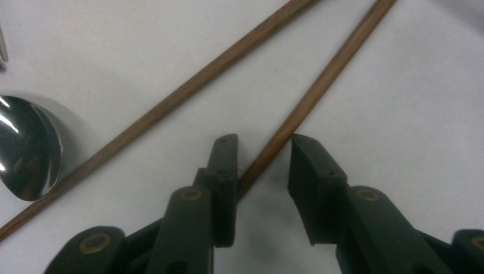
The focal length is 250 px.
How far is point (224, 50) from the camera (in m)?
0.105
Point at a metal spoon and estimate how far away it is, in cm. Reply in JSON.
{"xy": [31, 146], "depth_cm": 9.8}
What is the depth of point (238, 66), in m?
0.106
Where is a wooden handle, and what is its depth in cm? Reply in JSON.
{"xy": [369, 24], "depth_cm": 10.1}
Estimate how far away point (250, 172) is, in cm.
10.9
